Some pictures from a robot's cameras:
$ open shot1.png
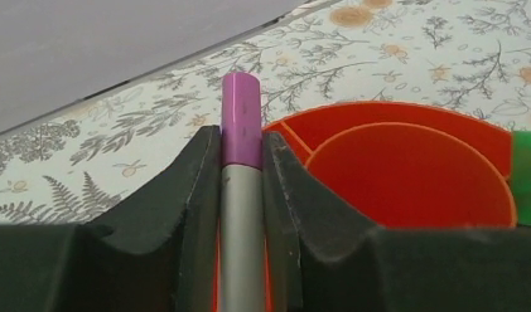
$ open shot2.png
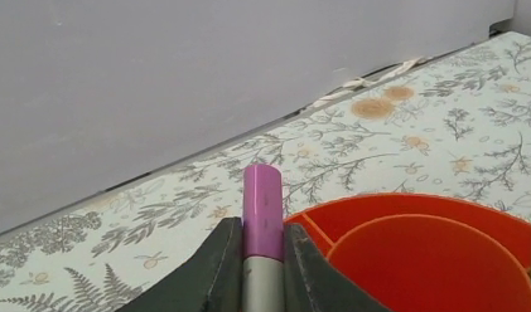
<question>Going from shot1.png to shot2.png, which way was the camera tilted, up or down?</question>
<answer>Up.</answer>
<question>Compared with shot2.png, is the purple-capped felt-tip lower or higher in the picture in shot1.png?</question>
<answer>Higher.</answer>
